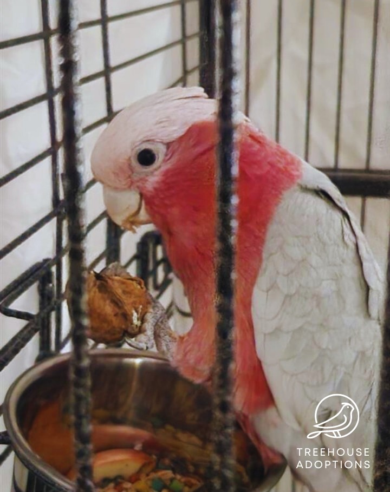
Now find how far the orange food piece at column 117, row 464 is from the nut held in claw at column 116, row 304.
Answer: My estimate is 93 mm.
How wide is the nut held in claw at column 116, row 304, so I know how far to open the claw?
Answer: Just about 37 mm.
